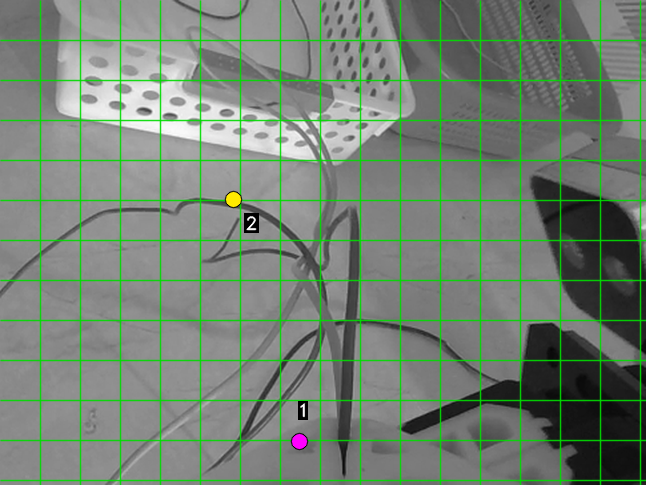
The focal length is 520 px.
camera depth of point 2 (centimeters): 34
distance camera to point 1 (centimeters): 8
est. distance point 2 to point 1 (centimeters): 27
